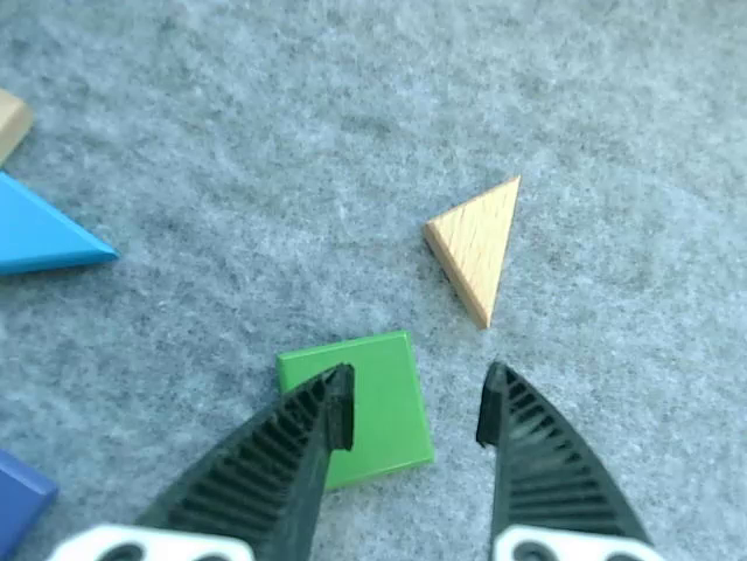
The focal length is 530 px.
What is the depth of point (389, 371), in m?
0.139
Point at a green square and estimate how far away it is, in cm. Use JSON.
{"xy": [363, 407], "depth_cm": 13.6}
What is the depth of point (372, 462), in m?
0.134
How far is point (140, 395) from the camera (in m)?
0.133
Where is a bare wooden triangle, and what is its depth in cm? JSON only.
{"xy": [477, 244], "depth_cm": 15.0}
